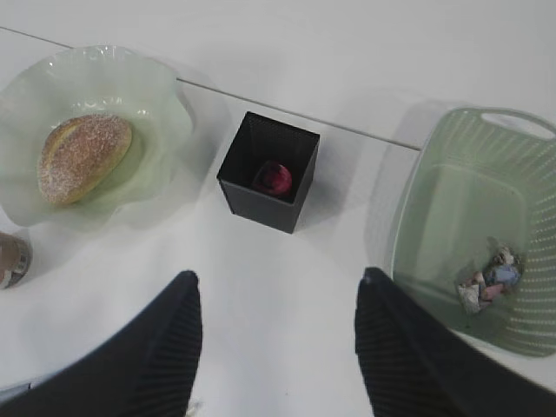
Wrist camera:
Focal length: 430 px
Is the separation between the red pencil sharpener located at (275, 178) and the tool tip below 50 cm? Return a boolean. true
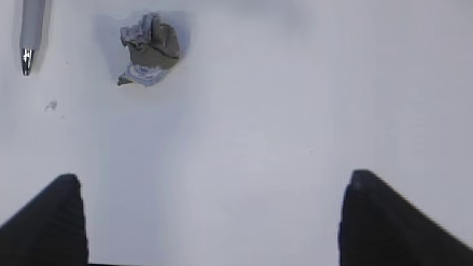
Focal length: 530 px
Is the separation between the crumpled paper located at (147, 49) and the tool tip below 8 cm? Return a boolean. false
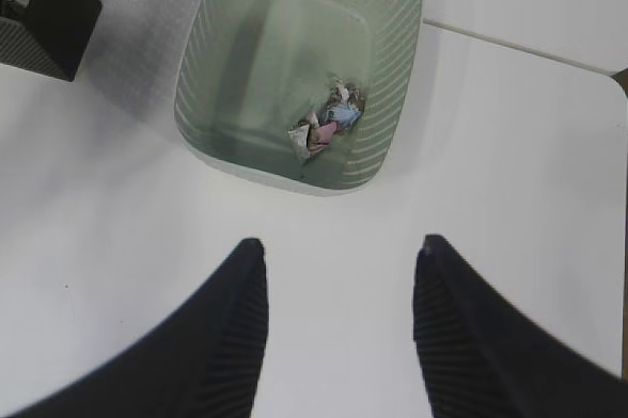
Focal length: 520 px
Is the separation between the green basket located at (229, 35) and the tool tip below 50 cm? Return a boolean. true
